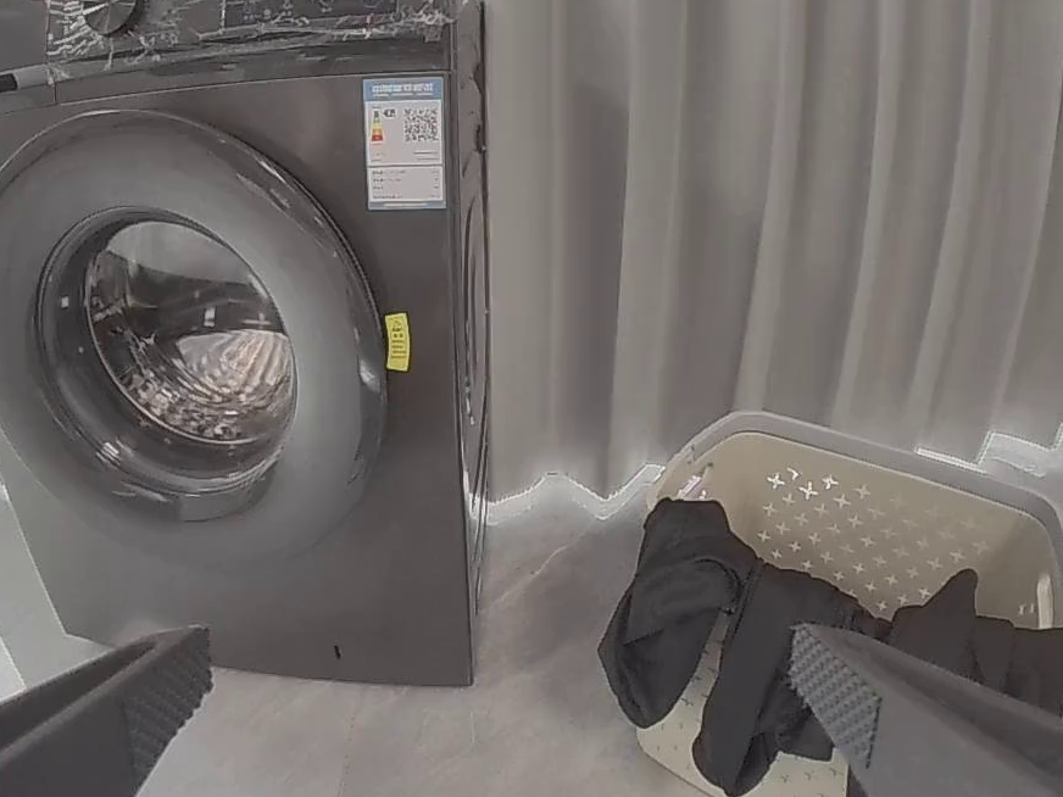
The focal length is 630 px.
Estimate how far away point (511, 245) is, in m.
0.970
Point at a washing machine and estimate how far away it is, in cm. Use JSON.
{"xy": [202, 170], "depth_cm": 49.1}
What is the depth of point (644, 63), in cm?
88.4
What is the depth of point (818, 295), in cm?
103.7
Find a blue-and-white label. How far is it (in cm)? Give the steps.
Position in the image: (398, 104)
Edges: (402, 78), (407, 208)
Span in the image = sqrt((407 - 402)**2 + (208 - 78)**2) = 130 px
Real span ~ 10.8 cm
Distance from the camera = focal length * real span / span in the image = 630 * 10.8 / 130 = 52.3 cm
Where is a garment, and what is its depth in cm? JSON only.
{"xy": [699, 585], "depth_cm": 45.2}
